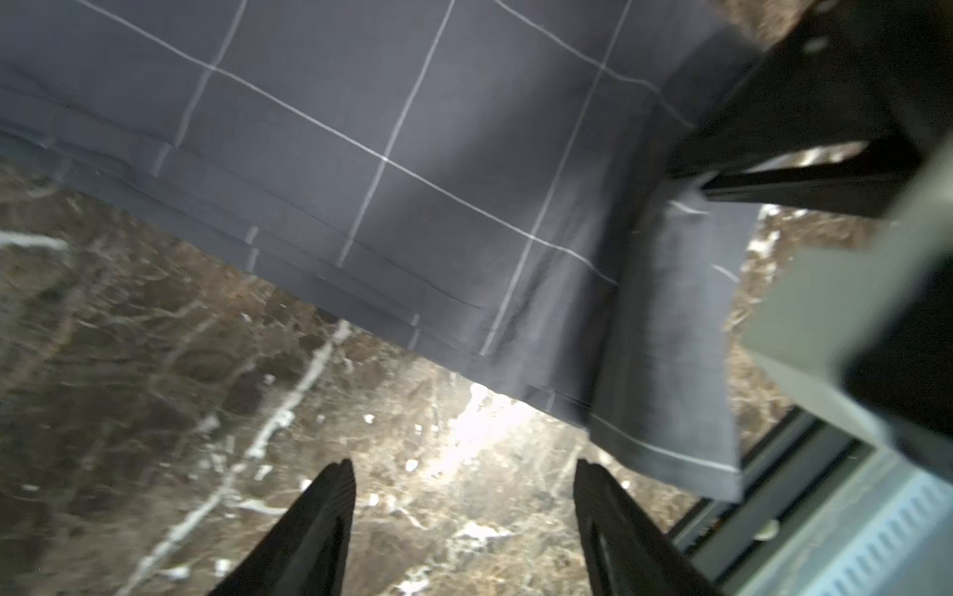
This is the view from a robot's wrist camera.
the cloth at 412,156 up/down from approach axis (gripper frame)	Up by 0.071 m
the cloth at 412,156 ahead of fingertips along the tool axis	0.102 m
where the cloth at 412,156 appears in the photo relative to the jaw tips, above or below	Above
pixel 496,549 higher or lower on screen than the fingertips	Lower
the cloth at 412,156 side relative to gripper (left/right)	Left
